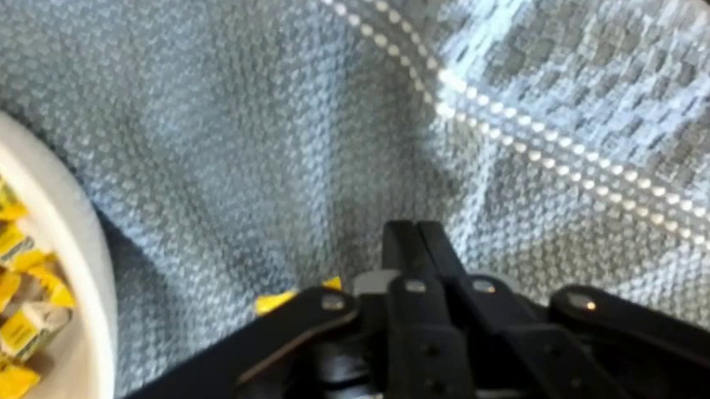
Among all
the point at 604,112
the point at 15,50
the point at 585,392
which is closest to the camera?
the point at 585,392

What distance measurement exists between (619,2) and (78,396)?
20.9 cm

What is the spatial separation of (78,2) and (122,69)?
2.3 cm

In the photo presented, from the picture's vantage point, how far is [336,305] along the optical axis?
4.67 inches

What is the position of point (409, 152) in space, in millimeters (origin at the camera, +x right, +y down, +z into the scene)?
(18, -15, 202)

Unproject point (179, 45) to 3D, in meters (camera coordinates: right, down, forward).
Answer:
(-0.055, -0.049, 0.186)

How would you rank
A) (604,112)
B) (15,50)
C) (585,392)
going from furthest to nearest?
(604,112), (15,50), (585,392)

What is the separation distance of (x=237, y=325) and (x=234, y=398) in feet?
0.37

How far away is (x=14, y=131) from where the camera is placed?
0.15 metres

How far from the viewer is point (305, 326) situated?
11.1 centimetres

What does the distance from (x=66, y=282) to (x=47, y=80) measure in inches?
2.53

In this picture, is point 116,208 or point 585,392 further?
point 116,208

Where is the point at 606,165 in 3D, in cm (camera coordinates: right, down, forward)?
(8.5, -1.2, 21.0)

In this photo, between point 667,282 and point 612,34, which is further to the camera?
point 667,282

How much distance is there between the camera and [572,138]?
0.21 meters

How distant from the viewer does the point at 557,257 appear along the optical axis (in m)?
0.22

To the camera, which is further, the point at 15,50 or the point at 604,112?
the point at 604,112

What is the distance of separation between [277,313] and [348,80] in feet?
0.33

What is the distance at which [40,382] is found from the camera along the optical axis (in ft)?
0.65

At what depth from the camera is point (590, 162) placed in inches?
8.24

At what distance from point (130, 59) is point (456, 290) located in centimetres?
12.6

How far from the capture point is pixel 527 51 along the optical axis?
19.5 cm

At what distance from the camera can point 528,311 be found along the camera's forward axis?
0.12 meters
